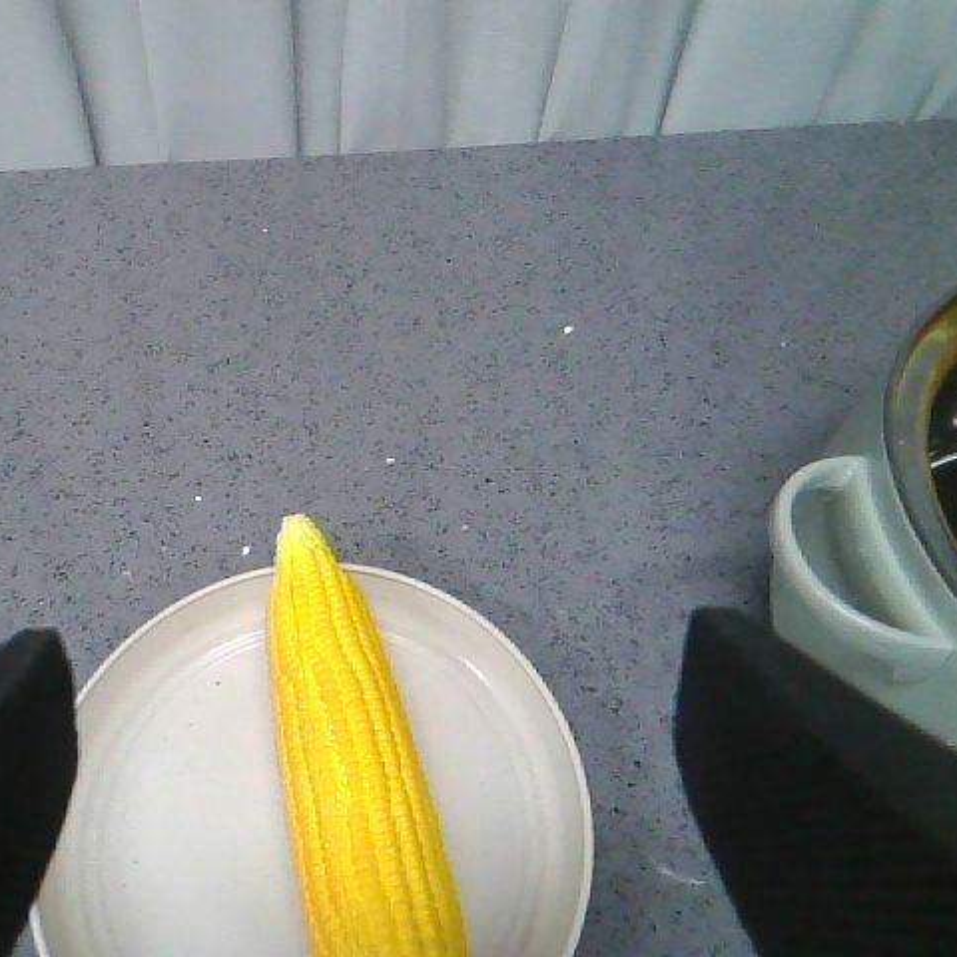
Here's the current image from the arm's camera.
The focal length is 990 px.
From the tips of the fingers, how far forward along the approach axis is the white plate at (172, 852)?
17.6 cm in the pointing direction.
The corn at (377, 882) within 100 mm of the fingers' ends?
No.
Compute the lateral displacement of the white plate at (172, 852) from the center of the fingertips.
About 6.9 cm to the left, I think.
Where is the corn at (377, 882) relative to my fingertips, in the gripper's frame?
Go 0.3 cm to the right, 17.0 cm down and 13.5 cm forward.
